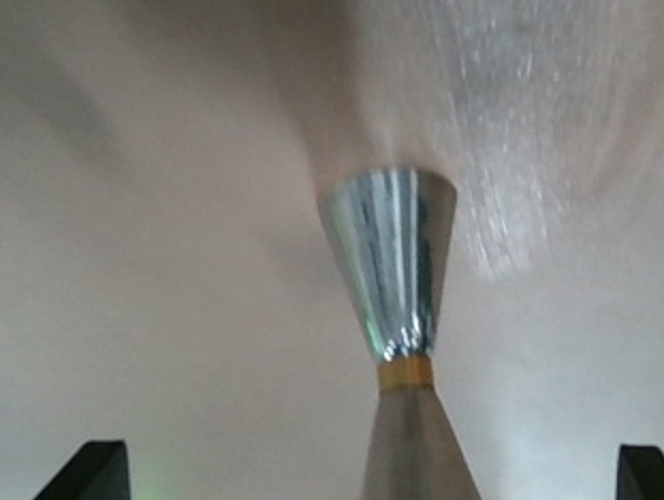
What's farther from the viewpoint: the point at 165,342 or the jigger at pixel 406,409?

point at 165,342

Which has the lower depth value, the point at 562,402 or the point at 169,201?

point at 169,201

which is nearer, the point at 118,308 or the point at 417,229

point at 417,229

